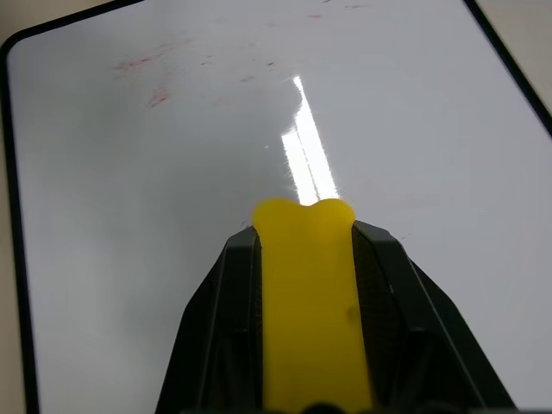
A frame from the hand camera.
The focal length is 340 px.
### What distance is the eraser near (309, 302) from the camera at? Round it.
8 cm

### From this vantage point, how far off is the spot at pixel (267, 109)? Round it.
13 cm

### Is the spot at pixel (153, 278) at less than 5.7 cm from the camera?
nope

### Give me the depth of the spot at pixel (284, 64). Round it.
13 cm

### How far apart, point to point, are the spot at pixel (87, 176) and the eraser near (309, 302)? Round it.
10 cm

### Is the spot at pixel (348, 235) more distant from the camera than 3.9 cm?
yep

